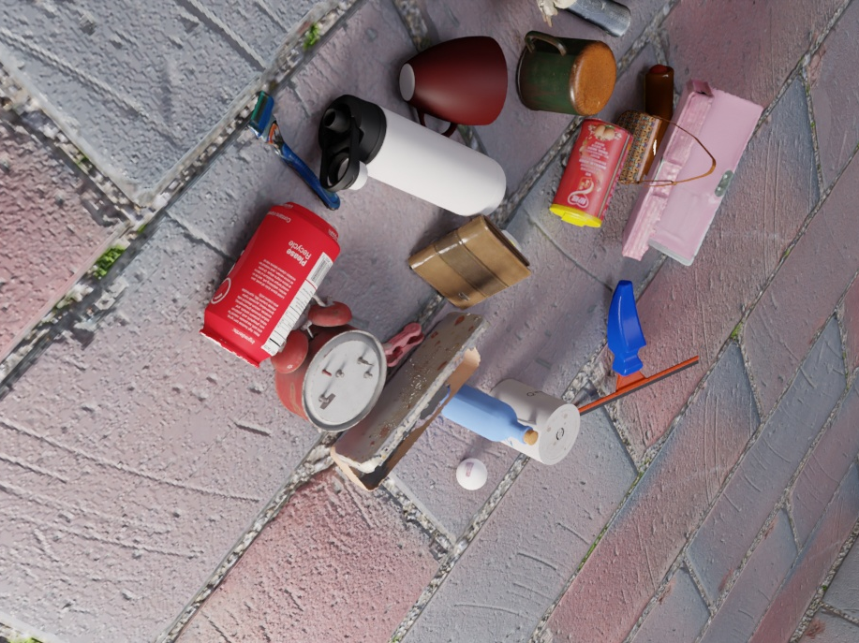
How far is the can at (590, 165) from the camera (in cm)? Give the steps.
Opposite edges: (610, 123), (572, 225)
Physical size ≈ 13.5 cm
Apparent size = √((610 − 572)² + (225 − 123)²) = 109 px
Focal length ≈ 860 px
Distance from the camera = focal length × physical size ÷ apparent size = 860 × 13.5 ÷ 109 = 106.5 cm
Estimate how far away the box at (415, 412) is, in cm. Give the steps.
Opposite edges: (481, 316), (346, 477)
Physical size ≈ 23.5 cm
Apparent size = √((481 − 346)² + (477 − 316)²) = 210 px
Distance from the camera = focal length × physical size ÷ apparent size = 860 × 23.5 ÷ 210 = 96.2 cm
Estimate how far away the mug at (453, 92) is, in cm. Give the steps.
Opposite edges: (398, 86), (507, 86)
Physical size ≈ 11.0 cm
Apparent size = 507 − 398 = 109 px
Distance from the camera = focal length × physical size ÷ apparent size = 860 × 11.0 ÷ 109 = 86.8 cm
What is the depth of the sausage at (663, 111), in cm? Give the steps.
Opposite edges: (652, 66), (652, 164)
Physical size ≈ 13.3 cm
Apparent size = 164 − 66 = 98 px
Distance from the camera = focal length × physical size ÷ apparent size = 860 × 13.3 ÷ 98 = 116.7 cm
